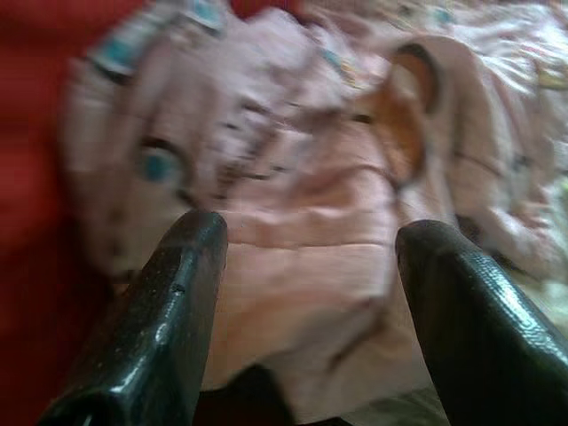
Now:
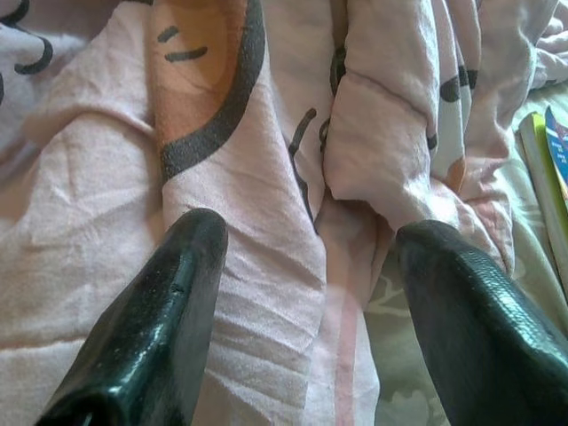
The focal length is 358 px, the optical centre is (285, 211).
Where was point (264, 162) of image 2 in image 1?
[435, 192]
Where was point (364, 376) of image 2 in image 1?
hidden
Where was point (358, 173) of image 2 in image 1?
[470, 203]
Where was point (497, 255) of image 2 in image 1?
[549, 259]
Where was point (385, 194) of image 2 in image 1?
[484, 214]
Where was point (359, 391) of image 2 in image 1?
hidden
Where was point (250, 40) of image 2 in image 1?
[426, 142]
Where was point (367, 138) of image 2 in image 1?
[474, 187]
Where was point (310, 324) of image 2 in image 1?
hidden
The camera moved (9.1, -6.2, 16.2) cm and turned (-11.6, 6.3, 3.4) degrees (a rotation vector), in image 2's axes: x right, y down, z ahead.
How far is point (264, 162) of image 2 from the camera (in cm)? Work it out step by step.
Match in image 1: (435, 192)
Lens distortion: small
Without the rotation = (435, 192) rotated by (11.6, -6.3, -3.4) degrees = (391, 112)
Parallax in x = 391 - 264 = 127 px
Pixels from centre = 391 - 285 = 106 px
Depth = (focal length * move right - pixels from centre * move ahead) / parallax = (358 * 9.1 - 106 * 16.2) / 127 = (3257.8 - 1717.2) / 127 = 1540.6 / 127 = 12.1 cm
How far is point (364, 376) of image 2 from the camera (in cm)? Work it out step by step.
Match in image 1: hidden, so can't triangulate
Depth by eye ~ 15.1 cm
